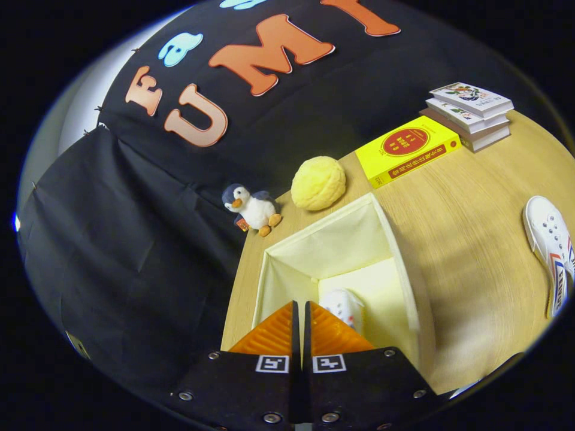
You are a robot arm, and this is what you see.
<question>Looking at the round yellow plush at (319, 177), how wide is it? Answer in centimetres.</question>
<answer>About 14.0 centimetres</answer>
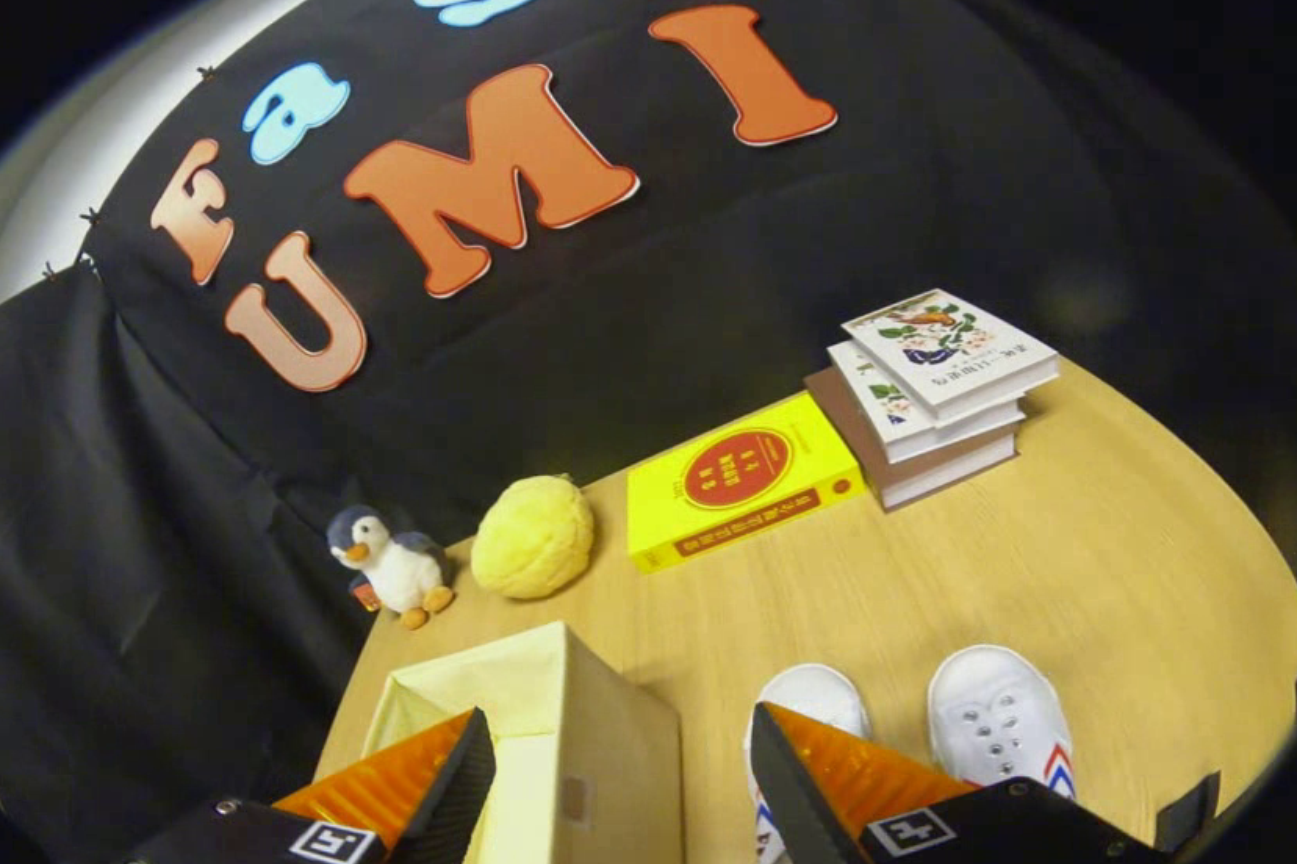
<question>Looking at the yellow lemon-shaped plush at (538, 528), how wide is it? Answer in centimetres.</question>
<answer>About 13.2 centimetres</answer>
